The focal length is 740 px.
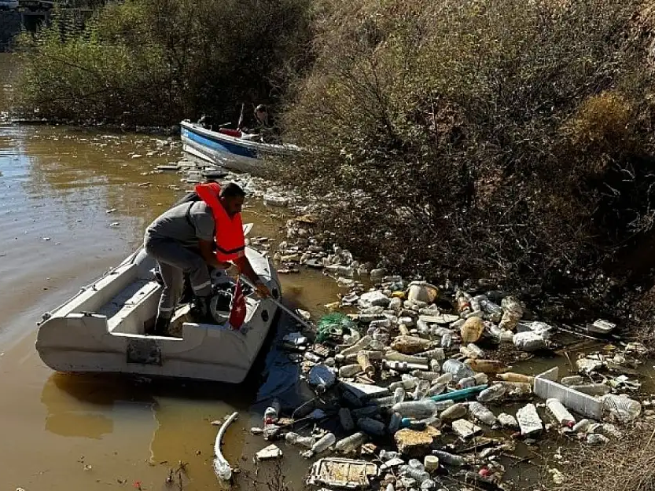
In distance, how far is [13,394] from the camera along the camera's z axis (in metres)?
6.02

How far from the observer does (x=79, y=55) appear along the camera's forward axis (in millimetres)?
19155

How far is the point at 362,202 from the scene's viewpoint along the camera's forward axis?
30.1 ft

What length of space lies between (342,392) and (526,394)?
146 cm

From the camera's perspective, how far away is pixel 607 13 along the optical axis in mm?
9490

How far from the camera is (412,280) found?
838 centimetres

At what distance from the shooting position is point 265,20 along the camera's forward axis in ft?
61.9

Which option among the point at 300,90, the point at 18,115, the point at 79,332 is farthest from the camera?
the point at 18,115

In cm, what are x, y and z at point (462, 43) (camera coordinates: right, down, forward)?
(160, -240, 888)

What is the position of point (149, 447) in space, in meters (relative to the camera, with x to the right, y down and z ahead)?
(-1.30, 1.47, 5.33)

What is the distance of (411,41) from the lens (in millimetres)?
11020

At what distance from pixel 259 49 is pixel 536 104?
12140 millimetres

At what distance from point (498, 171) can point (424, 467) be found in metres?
4.31

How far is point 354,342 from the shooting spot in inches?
265

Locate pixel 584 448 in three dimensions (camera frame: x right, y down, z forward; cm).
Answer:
(174, 137, 511)

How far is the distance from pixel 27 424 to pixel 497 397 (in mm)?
3641

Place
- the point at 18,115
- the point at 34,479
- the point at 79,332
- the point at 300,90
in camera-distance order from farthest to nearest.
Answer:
the point at 18,115
the point at 300,90
the point at 79,332
the point at 34,479

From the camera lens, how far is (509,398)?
589 centimetres

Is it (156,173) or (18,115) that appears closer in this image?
(156,173)

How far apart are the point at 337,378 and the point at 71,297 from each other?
11.6 feet

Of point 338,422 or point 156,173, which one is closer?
point 338,422

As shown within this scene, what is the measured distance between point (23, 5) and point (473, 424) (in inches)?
2005

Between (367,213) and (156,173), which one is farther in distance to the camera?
(156,173)
